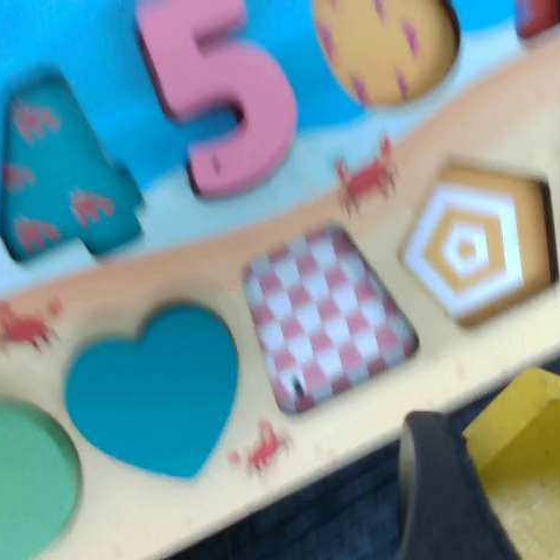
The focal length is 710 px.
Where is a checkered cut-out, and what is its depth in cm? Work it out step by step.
Location: (331, 327)
Edge pixels: (285, 246), (354, 384)
Size in the image = √((354 − 285)² + (384 − 246)²) = 154 px
Real size ≈ 3.8 cm
Distance = focal length × real size ÷ size in the image = 710 × 3.8 ÷ 154 = 17.5 cm
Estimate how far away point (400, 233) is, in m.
0.174
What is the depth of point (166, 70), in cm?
15.9
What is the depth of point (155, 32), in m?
0.158
